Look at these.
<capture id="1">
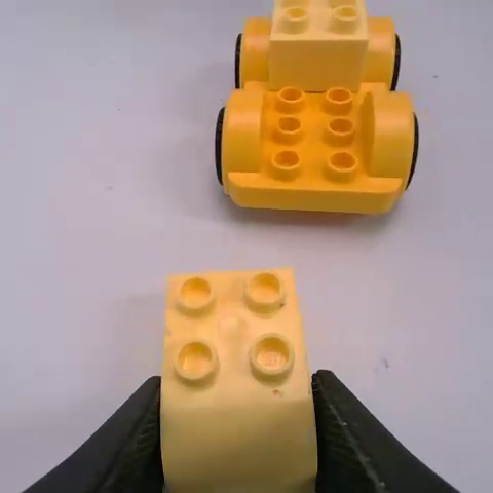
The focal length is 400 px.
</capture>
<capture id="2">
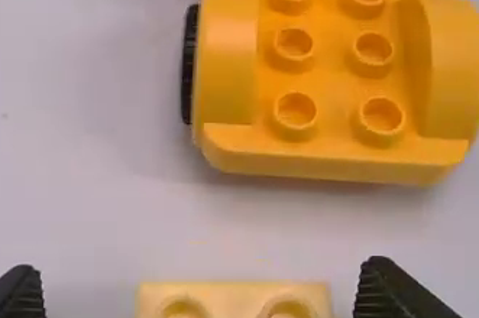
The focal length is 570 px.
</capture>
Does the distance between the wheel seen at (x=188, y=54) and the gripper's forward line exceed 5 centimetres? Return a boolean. false
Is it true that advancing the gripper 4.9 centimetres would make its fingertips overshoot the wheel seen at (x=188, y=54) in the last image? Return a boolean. true
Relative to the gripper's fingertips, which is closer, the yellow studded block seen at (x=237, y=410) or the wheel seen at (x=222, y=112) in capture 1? yellow studded block
